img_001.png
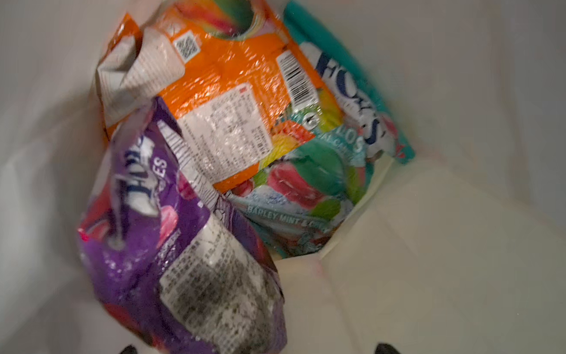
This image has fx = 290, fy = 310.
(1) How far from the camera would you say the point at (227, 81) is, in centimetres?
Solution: 16.2 centimetres.
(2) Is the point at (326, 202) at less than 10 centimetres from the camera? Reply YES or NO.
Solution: NO
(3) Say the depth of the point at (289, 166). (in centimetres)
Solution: Roughly 19.3 centimetres.
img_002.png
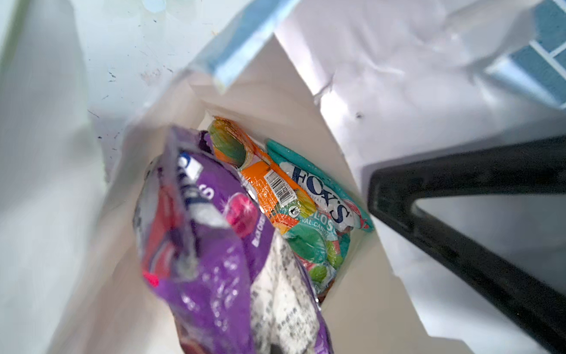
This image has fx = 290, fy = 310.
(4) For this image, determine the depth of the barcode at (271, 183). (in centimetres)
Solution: About 25.3 centimetres from the camera.
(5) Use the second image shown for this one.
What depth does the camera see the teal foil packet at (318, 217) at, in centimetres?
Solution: Its depth is about 26.7 centimetres.
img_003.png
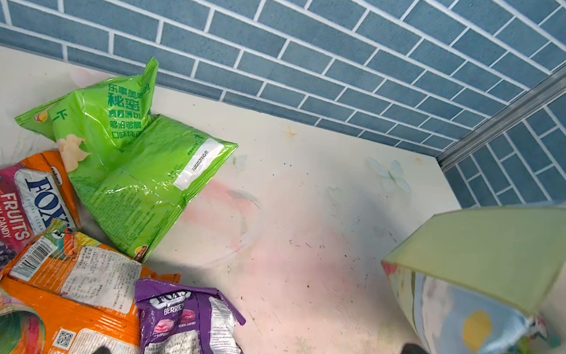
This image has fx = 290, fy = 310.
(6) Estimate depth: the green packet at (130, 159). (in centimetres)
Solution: Around 28.4 centimetres.
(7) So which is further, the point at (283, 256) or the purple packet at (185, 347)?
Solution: It's the point at (283, 256).
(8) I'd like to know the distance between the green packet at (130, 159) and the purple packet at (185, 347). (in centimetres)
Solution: Roughly 17.6 centimetres.
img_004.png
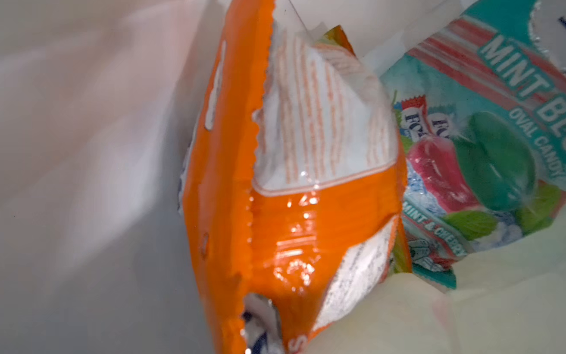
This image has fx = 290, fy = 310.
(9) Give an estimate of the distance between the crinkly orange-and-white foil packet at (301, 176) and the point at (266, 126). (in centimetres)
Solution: It's about 1.6 centimetres.
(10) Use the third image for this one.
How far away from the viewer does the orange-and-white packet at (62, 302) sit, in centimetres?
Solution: Approximately 21.8 centimetres.
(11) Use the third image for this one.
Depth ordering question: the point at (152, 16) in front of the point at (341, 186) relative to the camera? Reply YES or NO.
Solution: YES
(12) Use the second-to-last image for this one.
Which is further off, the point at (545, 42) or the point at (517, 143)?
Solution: The point at (517, 143) sits farther back.
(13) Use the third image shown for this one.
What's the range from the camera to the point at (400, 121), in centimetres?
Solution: I'd say 69.1 centimetres.
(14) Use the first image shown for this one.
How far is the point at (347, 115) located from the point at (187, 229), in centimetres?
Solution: My estimate is 12.5 centimetres.
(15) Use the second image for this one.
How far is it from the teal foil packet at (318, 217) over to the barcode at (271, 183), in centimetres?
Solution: They're about 5.3 centimetres apart.
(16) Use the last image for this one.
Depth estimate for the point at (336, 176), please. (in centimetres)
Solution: 8.1 centimetres or so.
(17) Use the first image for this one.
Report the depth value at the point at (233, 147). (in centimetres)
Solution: It's 17.2 centimetres away.
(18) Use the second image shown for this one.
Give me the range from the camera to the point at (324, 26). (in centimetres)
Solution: About 7.8 centimetres from the camera.
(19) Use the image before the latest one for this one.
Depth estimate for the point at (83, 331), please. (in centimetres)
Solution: 21.7 centimetres or so.
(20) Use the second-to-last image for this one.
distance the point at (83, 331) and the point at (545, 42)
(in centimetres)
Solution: Just about 81.2 centimetres.
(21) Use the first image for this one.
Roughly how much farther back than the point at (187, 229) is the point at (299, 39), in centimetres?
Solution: I'd say 6.6 centimetres.
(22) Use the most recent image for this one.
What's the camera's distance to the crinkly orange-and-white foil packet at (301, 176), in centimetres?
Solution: 7.7 centimetres.
